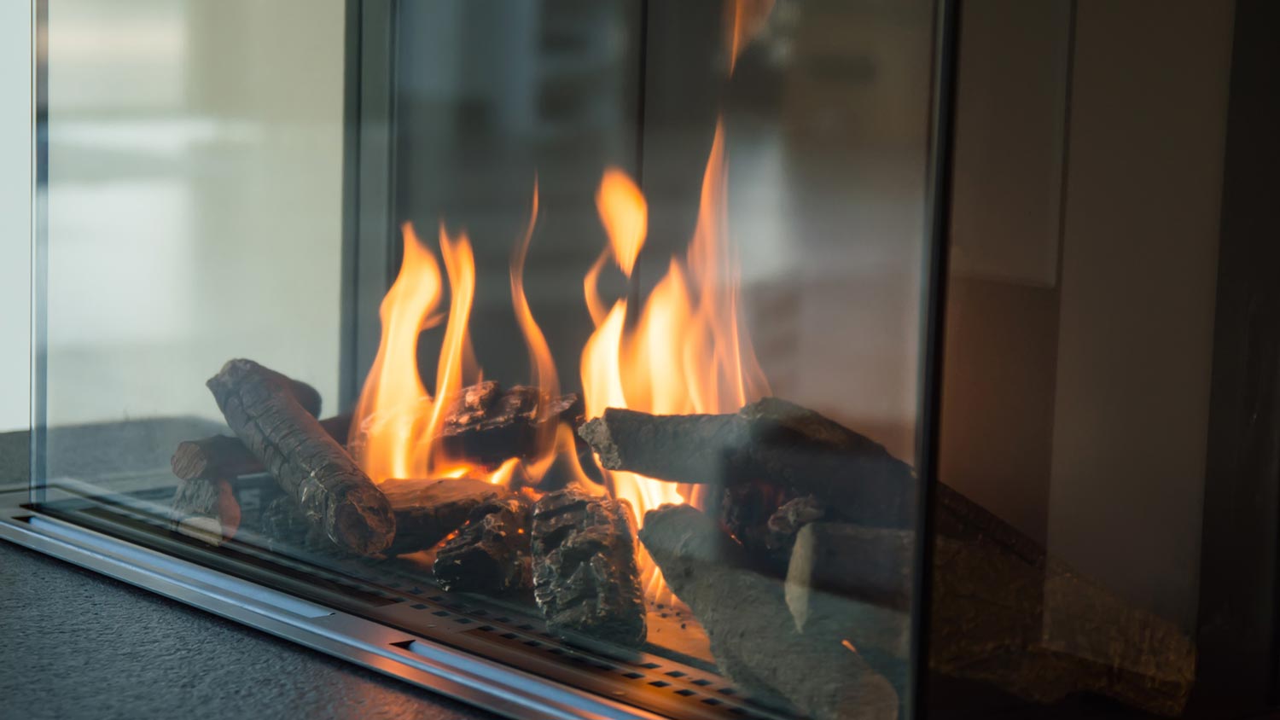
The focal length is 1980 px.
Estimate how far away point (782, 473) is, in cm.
130.7
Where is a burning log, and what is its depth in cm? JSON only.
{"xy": [763, 456], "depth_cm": 131.8}
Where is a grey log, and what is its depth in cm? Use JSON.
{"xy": [302, 456], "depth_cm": 161.8}
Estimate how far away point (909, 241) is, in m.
1.242
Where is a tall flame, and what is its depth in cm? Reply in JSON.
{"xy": [398, 368], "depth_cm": 157.1}
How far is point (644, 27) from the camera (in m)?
1.387
